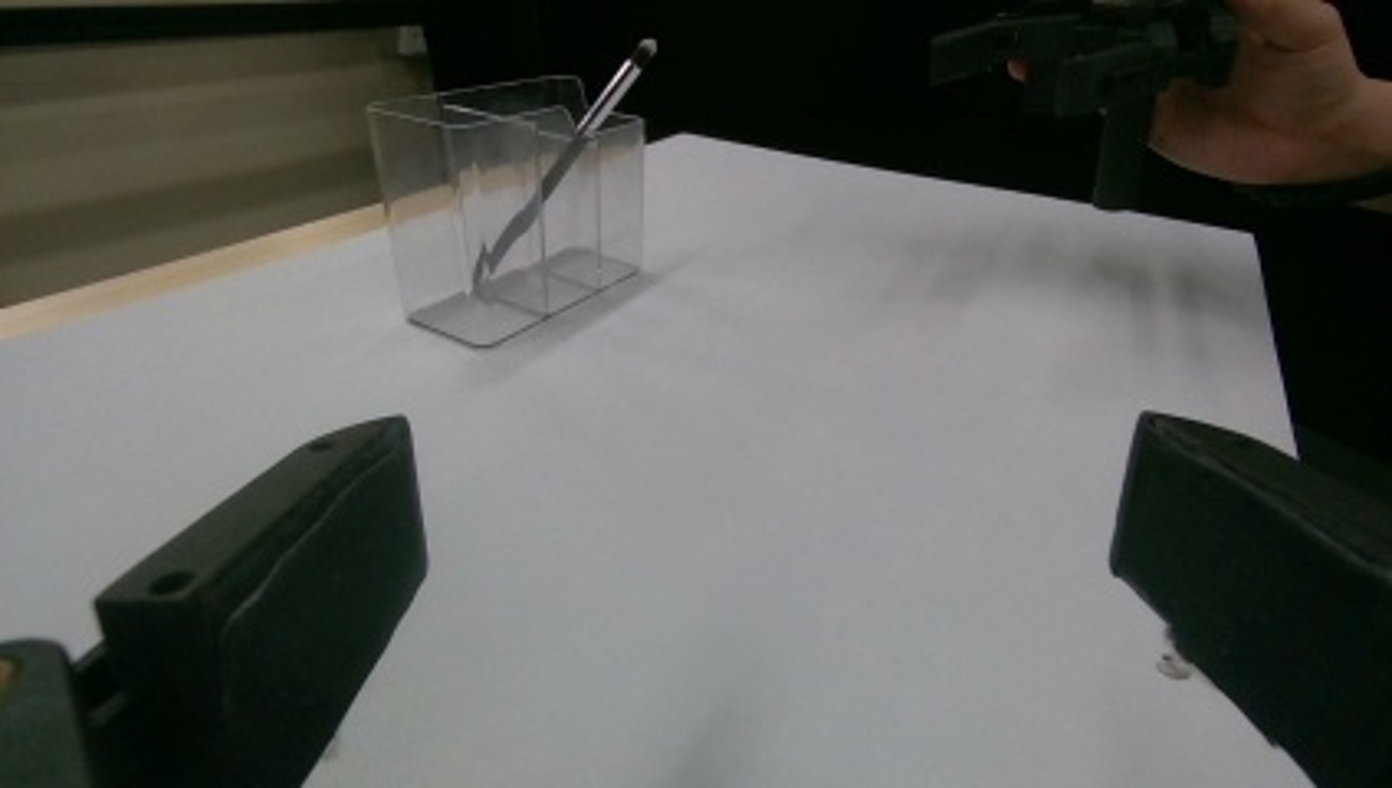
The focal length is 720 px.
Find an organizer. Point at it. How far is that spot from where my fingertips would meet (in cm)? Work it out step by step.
Where the fingertips would meet: at (757, 441), depth ≈ 11.4 cm
Organizer: at (500, 205), depth ≈ 30.6 cm
Ahead = object depth - fingertip depth = 30.6 - 11.4 = 19.2 cm
Right of the fingertips ≈ -9.4 cm
Down from the fingertips ≈ -8.9 cm
Distance = √(ahead² + right² + down²) = √(19.2² + (-9.4)² + (-8.9)²) = 23.2 cm
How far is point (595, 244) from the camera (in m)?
0.368
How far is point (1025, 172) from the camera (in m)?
0.803
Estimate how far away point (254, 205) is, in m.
1.468
